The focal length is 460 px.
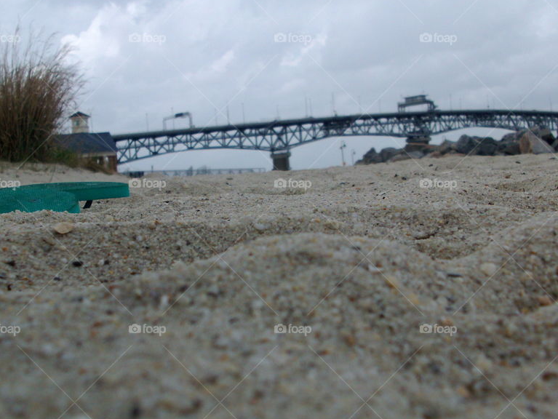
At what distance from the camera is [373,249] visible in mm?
1669

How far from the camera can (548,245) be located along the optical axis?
180 centimetres

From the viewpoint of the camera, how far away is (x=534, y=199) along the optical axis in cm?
317

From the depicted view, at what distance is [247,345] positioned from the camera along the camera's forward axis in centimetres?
111

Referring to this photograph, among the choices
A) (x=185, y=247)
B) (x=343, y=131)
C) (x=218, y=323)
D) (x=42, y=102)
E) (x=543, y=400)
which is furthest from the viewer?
(x=343, y=131)

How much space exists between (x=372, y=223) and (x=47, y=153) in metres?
4.95

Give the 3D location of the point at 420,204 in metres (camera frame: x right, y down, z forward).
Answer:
(0.86, -0.03, 2.83)

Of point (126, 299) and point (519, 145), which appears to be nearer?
point (126, 299)

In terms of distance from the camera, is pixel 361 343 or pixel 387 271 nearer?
pixel 361 343

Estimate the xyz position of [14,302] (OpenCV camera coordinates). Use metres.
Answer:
(-0.79, 0.28, 1.38)

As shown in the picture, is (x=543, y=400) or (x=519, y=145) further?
(x=519, y=145)

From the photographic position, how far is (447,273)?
5.25 feet

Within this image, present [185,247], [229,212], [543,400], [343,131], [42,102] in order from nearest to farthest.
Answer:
[543,400] < [185,247] < [229,212] < [42,102] < [343,131]

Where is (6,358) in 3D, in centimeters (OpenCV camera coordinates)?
(-62, 34, 104)

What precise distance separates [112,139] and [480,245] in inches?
603

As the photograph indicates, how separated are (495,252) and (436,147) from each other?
40.6 feet

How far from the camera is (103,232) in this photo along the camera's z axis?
2225mm

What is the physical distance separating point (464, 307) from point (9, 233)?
1.92 meters

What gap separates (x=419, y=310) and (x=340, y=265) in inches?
11.8

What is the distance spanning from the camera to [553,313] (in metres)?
1.35

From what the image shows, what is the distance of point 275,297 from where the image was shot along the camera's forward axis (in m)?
1.35

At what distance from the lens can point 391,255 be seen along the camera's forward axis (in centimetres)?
165

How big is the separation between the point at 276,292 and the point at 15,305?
768 millimetres
